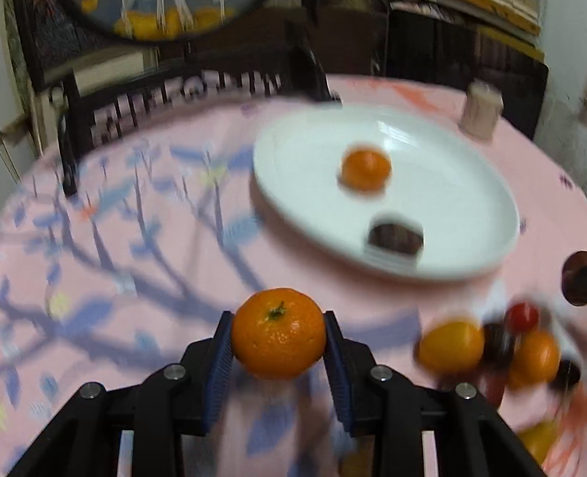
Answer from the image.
Query: what is distance of the spot at pixel <347, 97> to the camera
Result: 44.5 cm
Query: From where the camera sits, does the spot at pixel <368, 8> lie nearer than the spot at pixel <49, 374>? Yes or no?
Result: no
Query: Give me the depth of the spot at pixel <179, 412>.
Result: 6.1 cm
Query: i need the depth for the spot at pixel <82, 379>
Result: 13.0 cm
Query: Depth reading at the spot at pixel <180, 266>?
Result: 19.5 cm
Query: Based on this photo, what's the distance between the spot at pixel <49, 374> and the spot at pixel <63, 118>?
Result: 27.7 cm
Query: Work out how far the spot at pixel <347, 97> is from the spot at pixel <179, 412>.
Result: 49.4 cm
